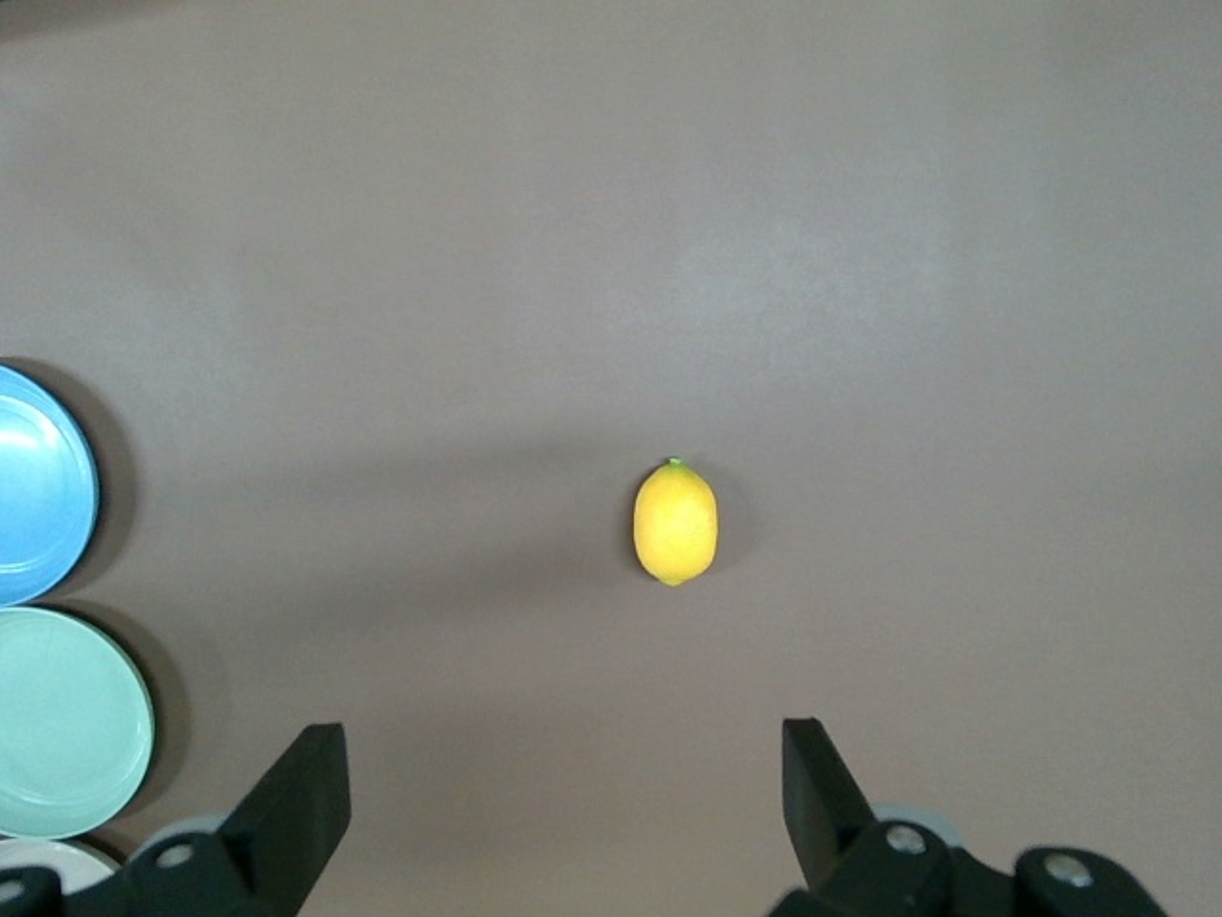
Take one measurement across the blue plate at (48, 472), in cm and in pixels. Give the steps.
Real size ~ 15.2 cm
Edge pixels: (49, 396), (49, 589)
Size in pixels = 589 - 396 = 193 px
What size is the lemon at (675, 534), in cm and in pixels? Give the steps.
Real size ~ 9.2 cm
Edge pixels: (675, 459), (675, 585)
Size in pixels = 585 - 459 = 126 px
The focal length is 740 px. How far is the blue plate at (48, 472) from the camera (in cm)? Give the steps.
Depth = focal length * real size / size in pixels = 740 * 15.2 / 193 = 58.3 cm
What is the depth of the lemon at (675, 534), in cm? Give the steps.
Depth = focal length * real size / size in pixels = 740 * 9.2 / 126 = 54.0 cm
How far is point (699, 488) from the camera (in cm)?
52.9
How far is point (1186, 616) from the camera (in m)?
0.574
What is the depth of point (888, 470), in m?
0.567
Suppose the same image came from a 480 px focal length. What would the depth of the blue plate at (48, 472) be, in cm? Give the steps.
Depth = focal length * real size / size in pixels = 480 * 15.2 / 193 = 37.8 cm
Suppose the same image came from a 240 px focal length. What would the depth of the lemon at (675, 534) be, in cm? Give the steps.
Depth = focal length * real size / size in pixels = 240 * 9.2 / 126 = 17.5 cm
